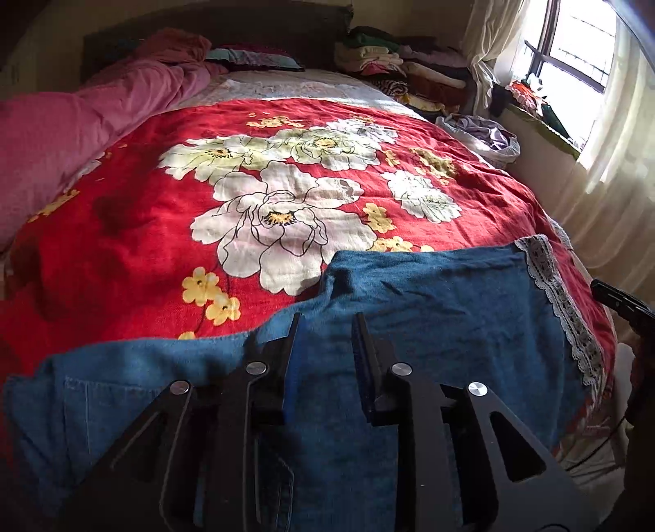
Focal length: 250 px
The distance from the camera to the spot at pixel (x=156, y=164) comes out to 21.7 cm.
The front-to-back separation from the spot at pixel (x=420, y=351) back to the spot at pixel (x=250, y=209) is 7.2 cm.
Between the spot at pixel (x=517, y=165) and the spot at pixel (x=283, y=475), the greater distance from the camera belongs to the spot at pixel (x=517, y=165).
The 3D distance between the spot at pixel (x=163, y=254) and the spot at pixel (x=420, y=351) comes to 19.8 cm.
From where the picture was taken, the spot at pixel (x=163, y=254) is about 16.7 cm away.
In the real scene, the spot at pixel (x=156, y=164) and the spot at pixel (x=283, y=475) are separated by 29.7 cm, point to point.
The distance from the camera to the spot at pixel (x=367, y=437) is 11.0 cm.
